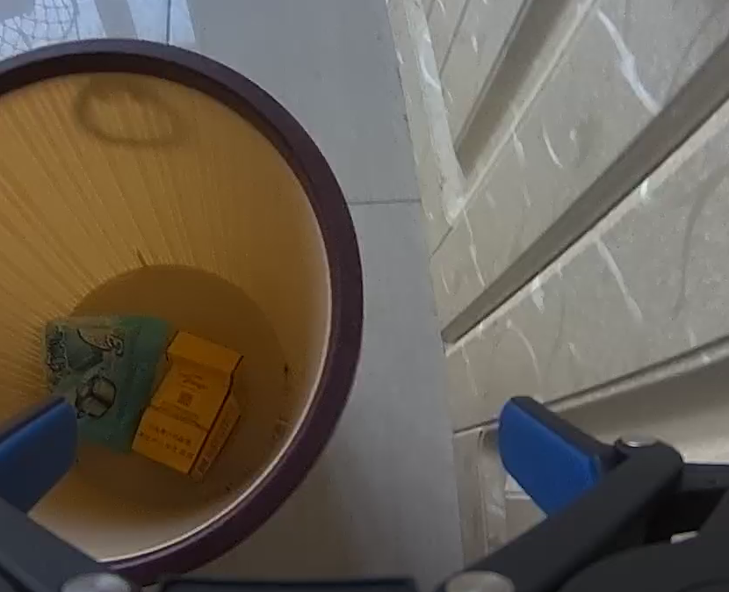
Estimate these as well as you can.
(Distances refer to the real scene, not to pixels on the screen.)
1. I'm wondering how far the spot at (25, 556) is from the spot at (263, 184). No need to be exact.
271 mm
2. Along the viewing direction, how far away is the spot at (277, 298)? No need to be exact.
437 mm
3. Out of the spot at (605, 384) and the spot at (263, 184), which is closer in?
the spot at (605, 384)
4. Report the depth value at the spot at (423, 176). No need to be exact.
469 mm
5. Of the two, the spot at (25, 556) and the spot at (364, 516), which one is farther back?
the spot at (364, 516)
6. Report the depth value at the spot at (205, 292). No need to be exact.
498 mm
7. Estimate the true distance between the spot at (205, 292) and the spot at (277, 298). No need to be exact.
88 mm
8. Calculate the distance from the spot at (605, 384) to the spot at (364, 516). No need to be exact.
299 mm
